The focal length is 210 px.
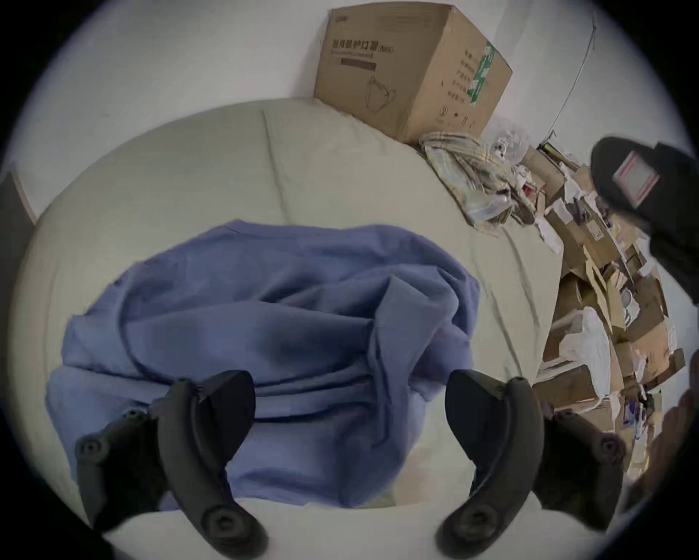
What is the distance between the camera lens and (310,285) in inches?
7.29

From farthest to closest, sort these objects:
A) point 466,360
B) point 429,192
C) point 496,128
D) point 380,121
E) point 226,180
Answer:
point 496,128
point 380,121
point 429,192
point 226,180
point 466,360

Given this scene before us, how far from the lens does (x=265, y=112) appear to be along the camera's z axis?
0.487 meters

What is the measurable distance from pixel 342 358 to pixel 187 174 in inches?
15.39

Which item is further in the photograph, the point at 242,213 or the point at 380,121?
the point at 380,121

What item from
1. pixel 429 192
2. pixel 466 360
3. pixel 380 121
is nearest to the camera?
pixel 466 360

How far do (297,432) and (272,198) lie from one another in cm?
27.2

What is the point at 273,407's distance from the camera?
0.129 m

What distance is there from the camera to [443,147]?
17.59 inches

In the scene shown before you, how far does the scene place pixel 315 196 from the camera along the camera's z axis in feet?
0.919

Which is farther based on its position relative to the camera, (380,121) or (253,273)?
(380,121)

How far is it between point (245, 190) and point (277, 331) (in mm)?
225

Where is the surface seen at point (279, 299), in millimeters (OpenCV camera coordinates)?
(-62, 16, 176)

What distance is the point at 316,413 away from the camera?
134mm

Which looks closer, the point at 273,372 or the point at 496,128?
the point at 273,372

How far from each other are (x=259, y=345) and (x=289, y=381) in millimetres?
37

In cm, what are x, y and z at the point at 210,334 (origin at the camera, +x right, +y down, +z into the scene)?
(-11.7, 4.5, 14.6)

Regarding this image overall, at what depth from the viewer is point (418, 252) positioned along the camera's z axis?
0.201 m

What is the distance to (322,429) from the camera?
5.00 inches

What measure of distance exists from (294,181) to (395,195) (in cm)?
16.9

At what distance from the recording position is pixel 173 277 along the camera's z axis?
16.2 centimetres

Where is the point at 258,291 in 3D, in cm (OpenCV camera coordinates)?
(-8.3, 1.0, 17.6)

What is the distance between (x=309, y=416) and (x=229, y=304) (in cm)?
11.1
